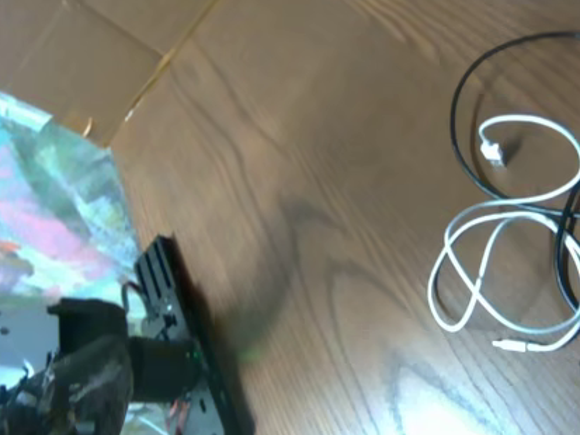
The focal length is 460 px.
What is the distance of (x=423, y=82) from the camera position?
0.442 m

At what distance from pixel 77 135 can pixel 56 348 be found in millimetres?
592

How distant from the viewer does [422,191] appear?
402 mm

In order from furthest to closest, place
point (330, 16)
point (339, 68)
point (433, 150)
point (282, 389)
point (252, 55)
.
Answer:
point (252, 55), point (330, 16), point (339, 68), point (282, 389), point (433, 150)

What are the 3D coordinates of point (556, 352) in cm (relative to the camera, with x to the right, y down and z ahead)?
(18.0, 9.2, 28.8)

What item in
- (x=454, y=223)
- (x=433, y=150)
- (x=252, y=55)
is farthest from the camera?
(x=252, y=55)

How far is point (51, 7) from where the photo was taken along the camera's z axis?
2.430 ft

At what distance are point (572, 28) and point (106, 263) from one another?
1.033m

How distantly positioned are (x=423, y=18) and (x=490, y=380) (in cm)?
36.7

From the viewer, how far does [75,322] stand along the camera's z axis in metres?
0.418

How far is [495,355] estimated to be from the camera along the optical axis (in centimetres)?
31.4

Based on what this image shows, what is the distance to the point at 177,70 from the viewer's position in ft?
2.693

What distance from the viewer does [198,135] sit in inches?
27.45

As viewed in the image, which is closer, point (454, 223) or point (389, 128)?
point (454, 223)

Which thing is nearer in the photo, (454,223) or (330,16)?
(454,223)

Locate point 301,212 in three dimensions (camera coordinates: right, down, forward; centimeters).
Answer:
(1.4, -0.6, 49.7)

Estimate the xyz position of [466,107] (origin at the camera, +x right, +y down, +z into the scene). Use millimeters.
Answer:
(162, -101, 398)

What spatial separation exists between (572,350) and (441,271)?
0.367 feet

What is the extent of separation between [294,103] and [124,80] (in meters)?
0.427

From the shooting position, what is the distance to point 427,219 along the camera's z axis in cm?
38.8

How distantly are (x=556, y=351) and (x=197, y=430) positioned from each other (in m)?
0.335

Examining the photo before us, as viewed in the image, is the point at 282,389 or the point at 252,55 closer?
the point at 282,389

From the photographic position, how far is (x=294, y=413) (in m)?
0.418
